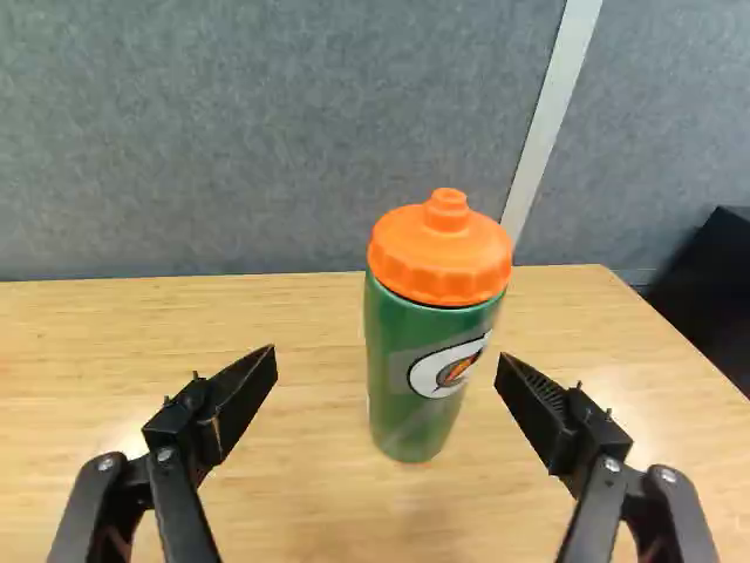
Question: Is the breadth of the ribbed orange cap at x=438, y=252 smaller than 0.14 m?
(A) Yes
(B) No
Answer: A

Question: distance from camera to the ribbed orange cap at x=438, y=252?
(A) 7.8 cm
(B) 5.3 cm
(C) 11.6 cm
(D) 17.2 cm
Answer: C

